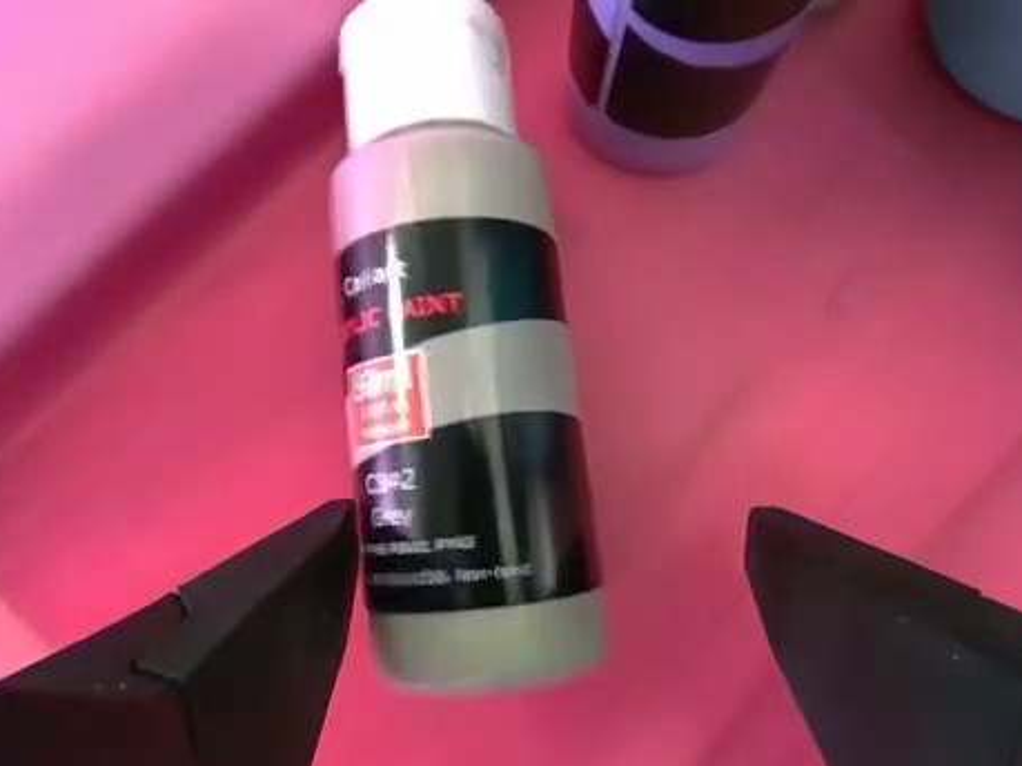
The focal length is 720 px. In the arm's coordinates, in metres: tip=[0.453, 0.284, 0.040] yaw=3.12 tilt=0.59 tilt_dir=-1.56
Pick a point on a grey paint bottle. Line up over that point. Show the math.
Grey paint bottle: at (462, 390)
Going straight down, the gripper lands at: (556, 533)
Offset right in the image: about -0.013 m
Offset up in the image: about 0.017 m
Image right, in the arm's axes = (cos(yaw), sin(yaw)) = (cos(3.12), sin(3.12)) = (-1.000, 0.022)
Image up, in the arm's axes = (-sin(yaw), cos(yaw)) = (-0.022, -1.000)
Move = offset right * image right + offset up * image up = -0.013 * (-1.000, 0.022) + 0.017 * (-0.022, -1.000) = (0.013, -0.017) m
New position = tip + move = (0.453, 0.284) + (0.013, -0.017) = (0.466, 0.267) m
Length of the move = sqrt(0.013^2 + (-0.017)^2) = 0.021 m
Lined up already (within 0.02 m)? 0.021 >= 0.02, so no
